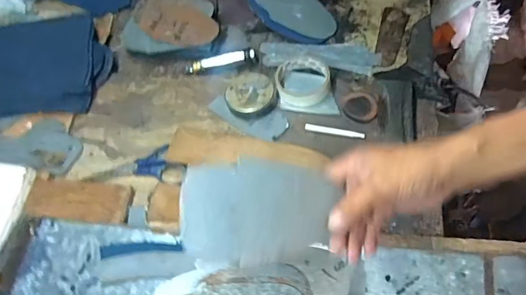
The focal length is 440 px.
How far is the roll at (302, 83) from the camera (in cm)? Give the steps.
Opposite edges: (275, 83), (330, 83)
Physical span ~ 8.8 cm
Span in the image = 330 - 275 = 55 px
Distance from the camera = focal length * physical span / span in the image = 440 * 8.8 / 55 = 70.4 cm
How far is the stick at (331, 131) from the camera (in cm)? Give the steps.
Opposite edges: (304, 126), (365, 137)
Physical span ~ 9.3 cm
Span in the image = sqrt((365 - 304)**2 + (137 - 126)**2) = 62 px
Distance from the camera = focal length * physical span / span in the image = 440 * 9.3 / 62 = 66.0 cm
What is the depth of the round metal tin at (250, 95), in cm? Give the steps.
Opposite edges: (223, 95), (277, 95)
Physical span ~ 8.3 cm
Span in the image = 277 - 223 = 54 px
Distance from the camera = focal length * physical span / span in the image = 440 * 8.3 / 54 = 67.6 cm
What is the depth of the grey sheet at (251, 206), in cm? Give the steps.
Opposite edges: (179, 197), (340, 197)
Physical span ~ 14.6 cm
Span in the image = 340 - 179 = 161 px
Distance from the camera = focal length * physical span / span in the image = 440 * 14.6 / 161 = 39.9 cm
